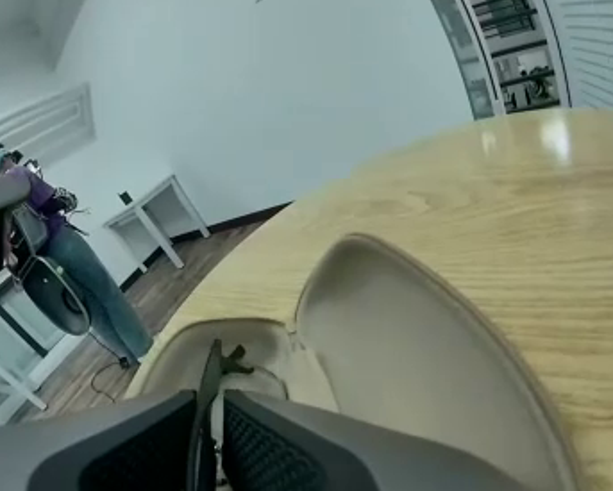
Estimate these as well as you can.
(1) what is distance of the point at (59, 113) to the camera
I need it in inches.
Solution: 71.1 in.
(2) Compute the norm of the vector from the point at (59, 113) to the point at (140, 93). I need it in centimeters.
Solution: 106.8 cm.
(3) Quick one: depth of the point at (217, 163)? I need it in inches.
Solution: 81.3 in.
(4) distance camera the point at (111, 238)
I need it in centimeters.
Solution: 235.7 cm.
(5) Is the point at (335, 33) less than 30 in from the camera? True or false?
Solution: False.
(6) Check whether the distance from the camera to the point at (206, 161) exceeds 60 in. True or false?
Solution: True.
